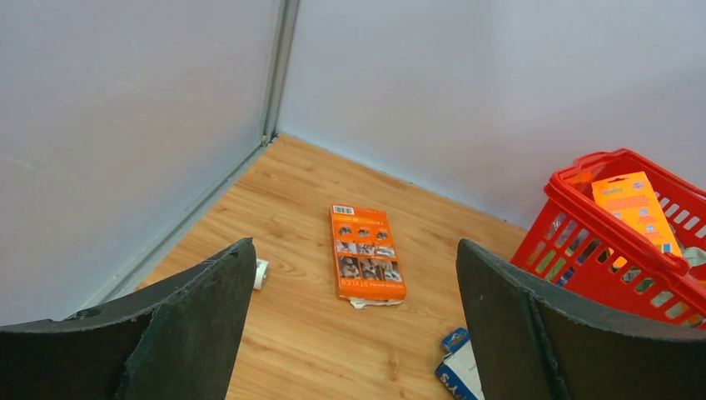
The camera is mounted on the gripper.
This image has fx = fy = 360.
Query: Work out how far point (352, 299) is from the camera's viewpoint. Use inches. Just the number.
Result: 19.4
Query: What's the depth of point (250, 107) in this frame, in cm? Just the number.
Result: 68.2
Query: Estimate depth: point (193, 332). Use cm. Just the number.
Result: 9.3
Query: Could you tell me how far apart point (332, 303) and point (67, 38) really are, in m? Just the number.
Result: 0.390
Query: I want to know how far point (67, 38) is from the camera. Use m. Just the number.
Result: 0.287
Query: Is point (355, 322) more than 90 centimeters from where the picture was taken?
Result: No.
